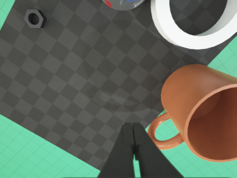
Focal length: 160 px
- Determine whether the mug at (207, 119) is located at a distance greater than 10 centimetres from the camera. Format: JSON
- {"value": true}
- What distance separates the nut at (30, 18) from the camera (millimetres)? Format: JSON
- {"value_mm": 185}
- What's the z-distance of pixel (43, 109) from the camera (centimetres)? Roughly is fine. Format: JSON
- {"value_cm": 23}
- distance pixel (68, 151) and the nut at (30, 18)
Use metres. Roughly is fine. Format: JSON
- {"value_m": 0.20}
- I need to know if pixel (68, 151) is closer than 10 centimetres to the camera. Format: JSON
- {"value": false}
